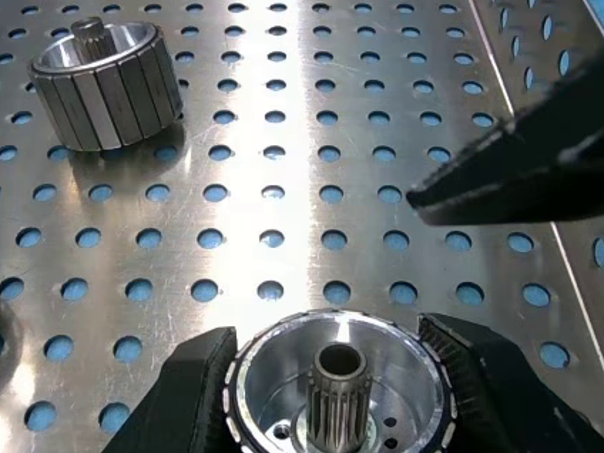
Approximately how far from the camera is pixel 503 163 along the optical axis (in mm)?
66

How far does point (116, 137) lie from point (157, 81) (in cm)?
2.0

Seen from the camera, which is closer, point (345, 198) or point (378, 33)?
point (345, 198)

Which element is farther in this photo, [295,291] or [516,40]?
[516,40]

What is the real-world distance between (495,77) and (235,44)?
90 mm

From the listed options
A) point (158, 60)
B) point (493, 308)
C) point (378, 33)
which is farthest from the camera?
point (378, 33)

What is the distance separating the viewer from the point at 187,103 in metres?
0.18

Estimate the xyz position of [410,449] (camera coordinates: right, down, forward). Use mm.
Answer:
(15, 31, 78)

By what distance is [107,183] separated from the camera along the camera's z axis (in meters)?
0.16

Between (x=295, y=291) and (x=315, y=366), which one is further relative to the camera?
(x=295, y=291)

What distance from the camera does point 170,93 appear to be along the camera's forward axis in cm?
16.6

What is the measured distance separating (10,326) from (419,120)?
0.423ft

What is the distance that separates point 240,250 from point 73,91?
2.47 inches

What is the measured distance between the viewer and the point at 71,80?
0.15 meters

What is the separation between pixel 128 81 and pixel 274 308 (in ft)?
0.24

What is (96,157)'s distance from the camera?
0.17 m

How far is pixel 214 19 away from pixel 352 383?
17.3 centimetres

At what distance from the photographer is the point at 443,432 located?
0.261 feet

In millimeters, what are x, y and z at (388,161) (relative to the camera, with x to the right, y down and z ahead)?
(25, -18, 165)

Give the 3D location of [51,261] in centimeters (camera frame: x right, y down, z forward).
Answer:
(-6.4, 0.9, 14.0)

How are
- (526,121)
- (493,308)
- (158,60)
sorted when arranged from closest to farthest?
(526,121), (493,308), (158,60)

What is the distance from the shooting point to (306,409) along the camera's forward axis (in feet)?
0.29

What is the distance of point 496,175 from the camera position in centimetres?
6.7
